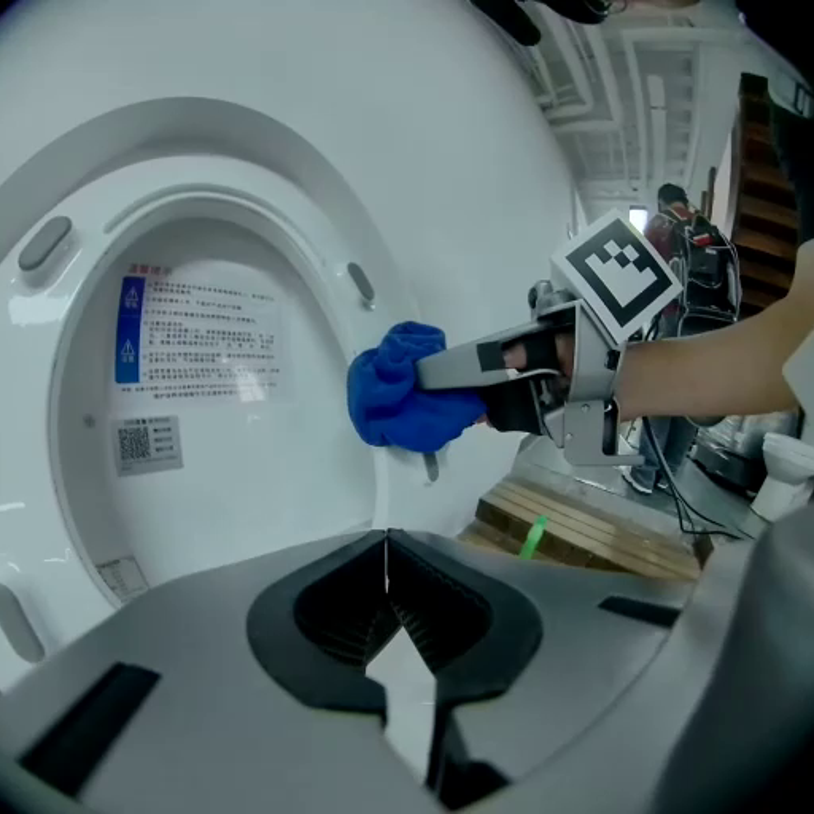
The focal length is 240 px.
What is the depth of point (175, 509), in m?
0.141
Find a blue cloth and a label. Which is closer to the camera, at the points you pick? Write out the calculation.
Blue cloth: at (393, 414), depth ≈ 18.5 cm
Label: at (191, 337), depth ≈ 15.4 cm
Comparison: 15.4 < 18.5
Closer: label
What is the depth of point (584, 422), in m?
0.133
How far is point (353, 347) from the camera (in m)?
0.205
